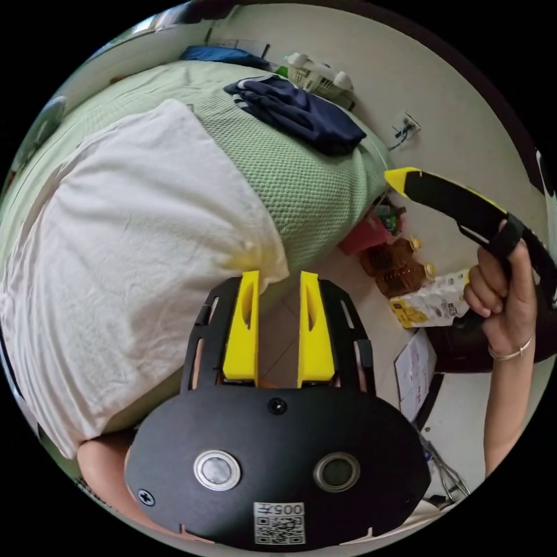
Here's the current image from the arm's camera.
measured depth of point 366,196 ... 292 mm
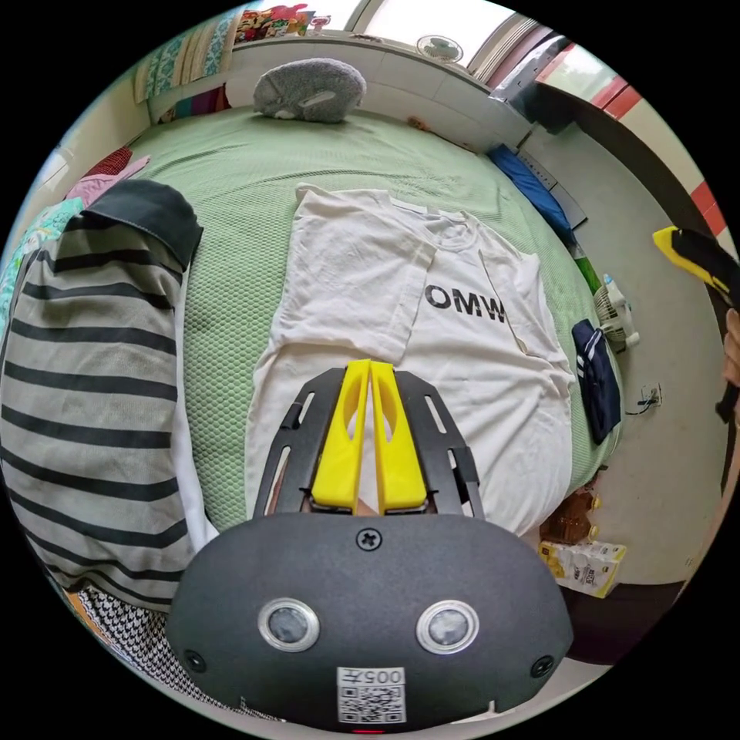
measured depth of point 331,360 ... 242 mm
